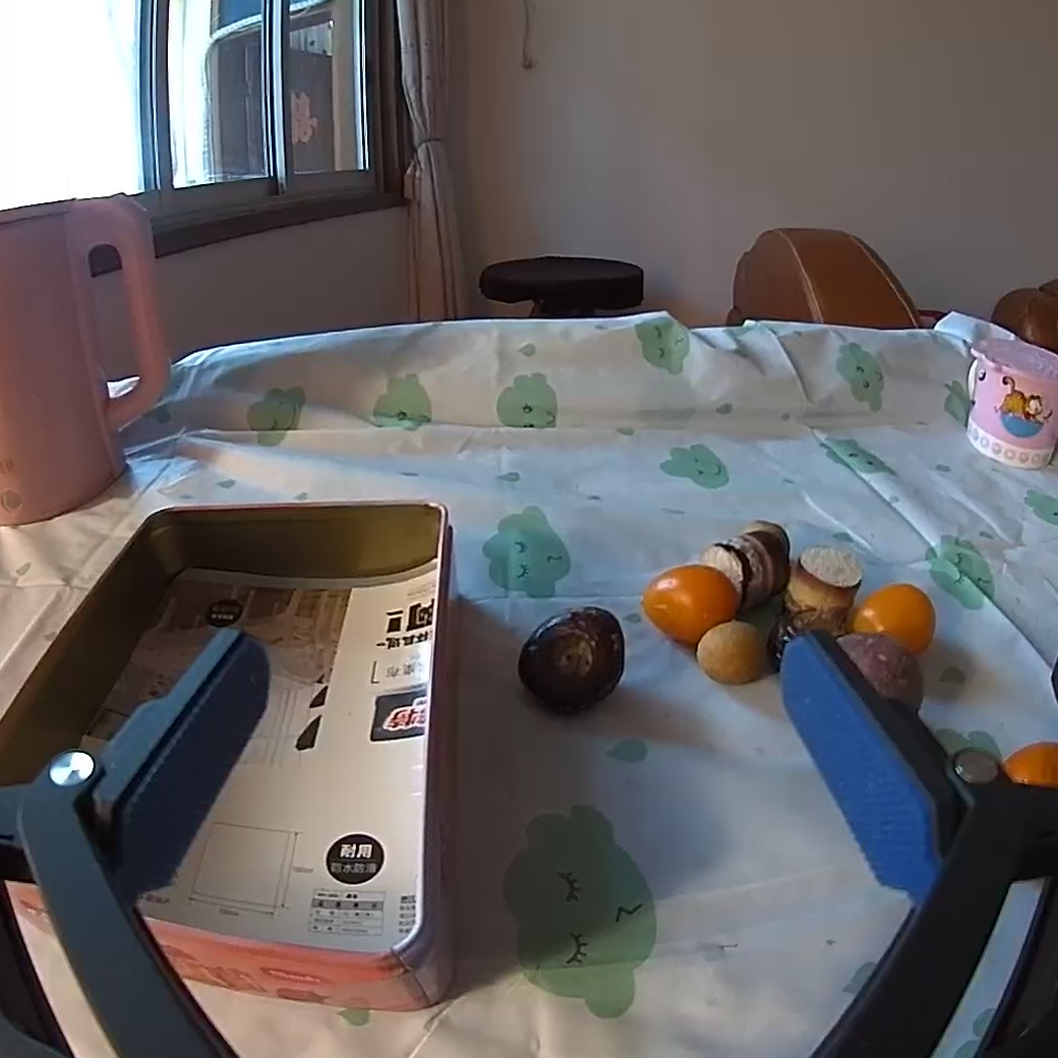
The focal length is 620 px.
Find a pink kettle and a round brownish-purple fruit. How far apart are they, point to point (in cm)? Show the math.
Pink kettle: pixel (34, 416), depth ≈ 32.3 cm
Round brownish-purple fruit: pixel (571, 663), depth ≈ 21.8 cm
Offset in the image plane ≈ 36.1 cm
Depth offset = 32.3 − 21.8 = 10.5 cm
Straight-line distance = √(offset in the image plane² + depth offset²) = √(36.1² + 10.5²) = 37.6 cm
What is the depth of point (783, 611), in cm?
26.3
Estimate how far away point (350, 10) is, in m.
1.843
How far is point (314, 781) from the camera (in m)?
0.185
